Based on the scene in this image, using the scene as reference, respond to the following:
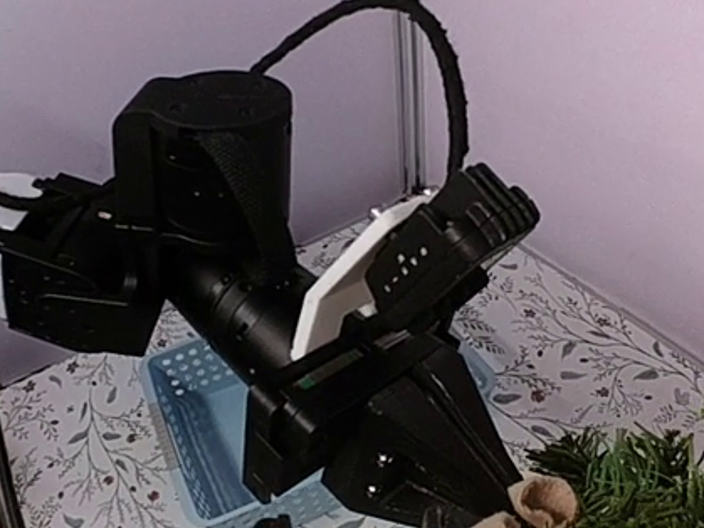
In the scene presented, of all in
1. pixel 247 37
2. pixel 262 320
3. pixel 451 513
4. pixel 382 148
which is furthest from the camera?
pixel 382 148

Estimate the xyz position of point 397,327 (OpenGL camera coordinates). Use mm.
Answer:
(14, -19, -173)

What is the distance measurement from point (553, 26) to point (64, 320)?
58.7 centimetres

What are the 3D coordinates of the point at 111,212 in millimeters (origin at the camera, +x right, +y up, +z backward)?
(-119, 25, -266)

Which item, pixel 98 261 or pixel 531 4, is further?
pixel 531 4

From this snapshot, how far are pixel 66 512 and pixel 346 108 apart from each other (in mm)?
644

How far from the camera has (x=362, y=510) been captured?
0.692ft

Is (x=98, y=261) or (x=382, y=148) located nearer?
(x=98, y=261)

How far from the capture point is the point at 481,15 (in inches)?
26.67

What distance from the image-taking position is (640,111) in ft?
1.794

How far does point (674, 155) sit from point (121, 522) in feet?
2.213

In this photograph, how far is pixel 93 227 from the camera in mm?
254

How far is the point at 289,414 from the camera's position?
0.584ft

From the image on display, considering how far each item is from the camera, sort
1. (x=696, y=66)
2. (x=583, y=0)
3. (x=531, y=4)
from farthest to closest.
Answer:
(x=531, y=4) > (x=583, y=0) > (x=696, y=66)

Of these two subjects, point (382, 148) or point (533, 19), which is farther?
point (382, 148)

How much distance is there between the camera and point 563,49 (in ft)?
1.954

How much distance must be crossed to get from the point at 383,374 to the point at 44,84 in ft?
1.828

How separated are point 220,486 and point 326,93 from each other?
0.543 meters

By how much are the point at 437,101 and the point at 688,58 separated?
1.352 ft

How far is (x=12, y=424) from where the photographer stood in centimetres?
58.7

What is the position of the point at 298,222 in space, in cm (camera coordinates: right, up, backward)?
(-8.2, 6.3, -86.9)

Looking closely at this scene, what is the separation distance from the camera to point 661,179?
560 millimetres

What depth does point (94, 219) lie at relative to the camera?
259 mm
